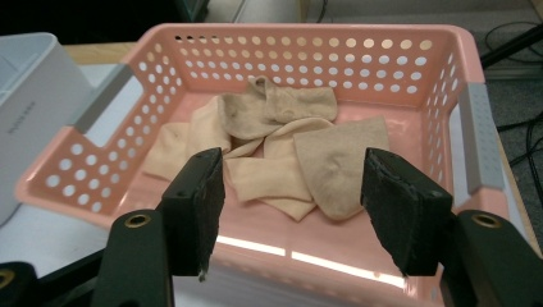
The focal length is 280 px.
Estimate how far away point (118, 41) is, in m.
1.415
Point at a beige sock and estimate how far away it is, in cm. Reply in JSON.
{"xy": [331, 149], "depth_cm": 23.2}
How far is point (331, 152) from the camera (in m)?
0.229
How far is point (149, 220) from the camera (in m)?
0.066
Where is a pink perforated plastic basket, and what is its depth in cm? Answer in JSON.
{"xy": [400, 70], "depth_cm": 25.2}
